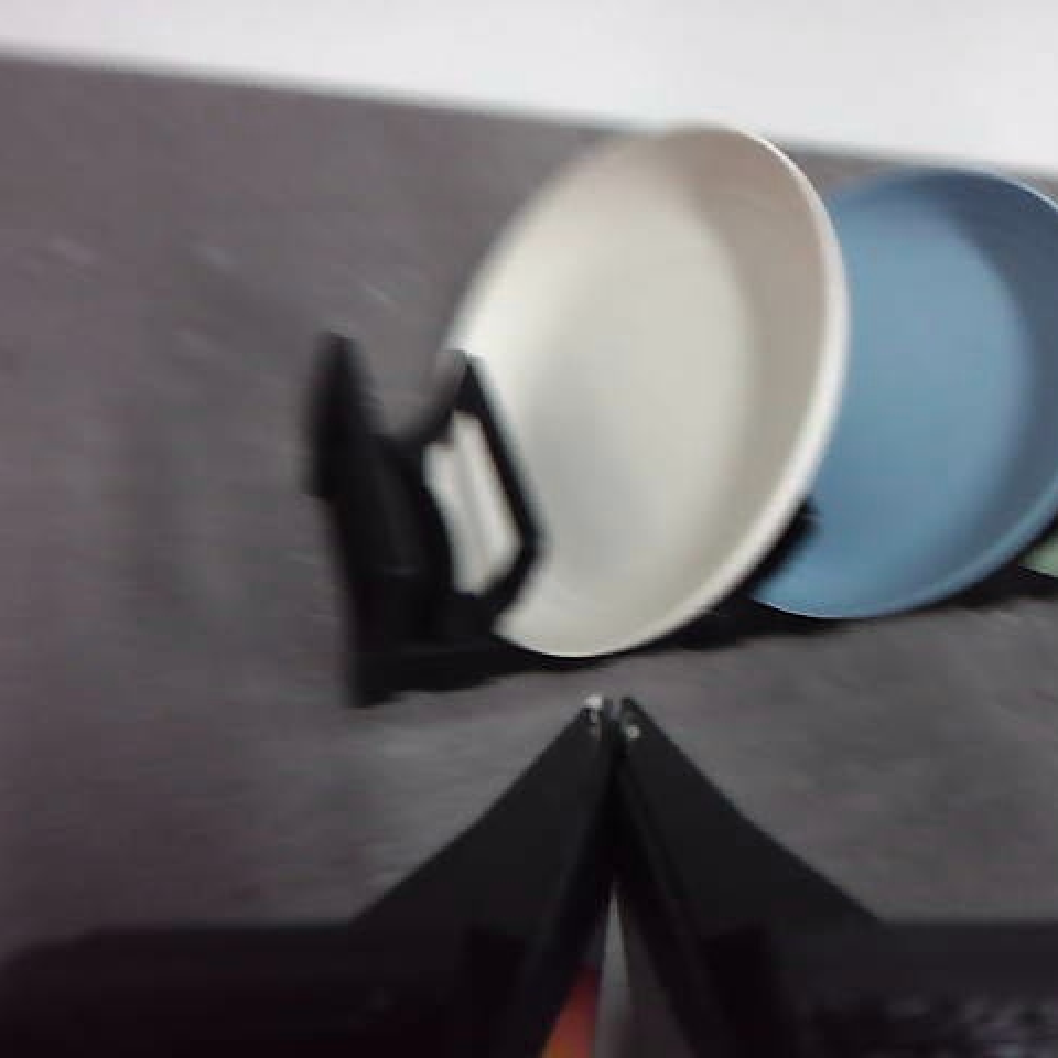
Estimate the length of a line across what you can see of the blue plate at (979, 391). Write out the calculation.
Real span ≈ 18.1 cm
Opposite edges: (913, 605), (992, 178)
Span in the image = √((992 - 913)² + (605 - 178)²) = 434 px
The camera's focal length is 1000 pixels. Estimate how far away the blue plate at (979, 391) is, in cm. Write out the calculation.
Depth = focal length × real span / span in the image = 1000 × 18.1 / 434 = 41.7 cm
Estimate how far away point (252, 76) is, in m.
0.654
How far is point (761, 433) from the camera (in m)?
0.338
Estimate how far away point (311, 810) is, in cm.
34.1
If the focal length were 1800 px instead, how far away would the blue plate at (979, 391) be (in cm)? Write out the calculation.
Depth = focal length × real span / span in the image = 1800 × 18.1 / 434 = 75.1 cm
